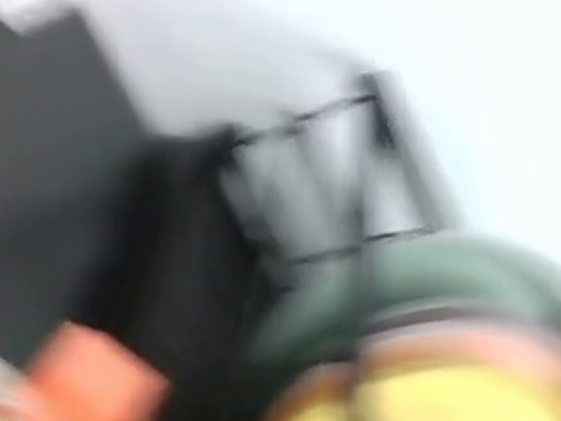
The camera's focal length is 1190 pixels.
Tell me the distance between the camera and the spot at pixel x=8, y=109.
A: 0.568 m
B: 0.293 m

A: 0.568 m

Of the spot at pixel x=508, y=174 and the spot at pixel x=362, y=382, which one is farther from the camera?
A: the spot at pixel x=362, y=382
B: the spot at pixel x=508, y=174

B: the spot at pixel x=508, y=174

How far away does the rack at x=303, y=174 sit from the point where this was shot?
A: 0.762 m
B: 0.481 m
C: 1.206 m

A: 0.762 m

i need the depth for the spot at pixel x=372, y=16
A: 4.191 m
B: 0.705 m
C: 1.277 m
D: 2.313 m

B: 0.705 m

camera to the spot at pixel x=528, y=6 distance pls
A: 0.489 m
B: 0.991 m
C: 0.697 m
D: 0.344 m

C: 0.697 m

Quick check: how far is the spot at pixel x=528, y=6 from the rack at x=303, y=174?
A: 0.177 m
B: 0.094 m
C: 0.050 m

A: 0.177 m

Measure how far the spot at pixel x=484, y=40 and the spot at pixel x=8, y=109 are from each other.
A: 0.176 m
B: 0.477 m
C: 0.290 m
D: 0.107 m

C: 0.290 m

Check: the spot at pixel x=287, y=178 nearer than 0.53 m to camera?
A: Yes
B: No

B: No

